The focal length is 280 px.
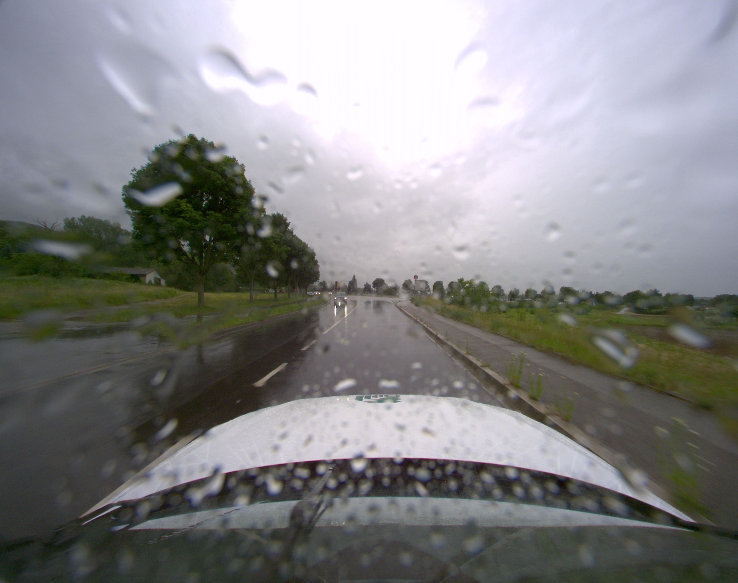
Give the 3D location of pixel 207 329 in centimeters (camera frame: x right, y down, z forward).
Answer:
(-624, 145, 1032)

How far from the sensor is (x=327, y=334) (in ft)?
33.8

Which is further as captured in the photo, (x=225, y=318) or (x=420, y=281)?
(x=420, y=281)

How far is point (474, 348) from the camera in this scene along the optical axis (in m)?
6.54

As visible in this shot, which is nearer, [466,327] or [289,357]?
[289,357]

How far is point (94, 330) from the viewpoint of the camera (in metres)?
12.7

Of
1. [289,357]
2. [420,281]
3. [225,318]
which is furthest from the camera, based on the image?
[420,281]

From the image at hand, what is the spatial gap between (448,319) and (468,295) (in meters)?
14.2

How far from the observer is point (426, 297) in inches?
1530

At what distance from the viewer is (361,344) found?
8.21 metres

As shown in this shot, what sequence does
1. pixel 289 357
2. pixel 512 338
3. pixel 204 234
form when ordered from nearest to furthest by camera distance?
pixel 289 357, pixel 512 338, pixel 204 234

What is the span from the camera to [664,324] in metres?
56.7

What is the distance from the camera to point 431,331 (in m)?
10.0

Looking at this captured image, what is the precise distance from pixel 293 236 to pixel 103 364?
3328 centimetres

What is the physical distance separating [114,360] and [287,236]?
32420 mm

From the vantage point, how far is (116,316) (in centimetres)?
1309

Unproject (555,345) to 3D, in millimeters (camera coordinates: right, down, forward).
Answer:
(4216, 1276, 6411)

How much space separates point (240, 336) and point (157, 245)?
12.1 m

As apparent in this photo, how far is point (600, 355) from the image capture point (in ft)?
17.1

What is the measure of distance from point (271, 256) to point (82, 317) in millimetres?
16380

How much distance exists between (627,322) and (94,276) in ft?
391

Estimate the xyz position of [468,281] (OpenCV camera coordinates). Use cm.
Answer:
(949, -88, 2782)
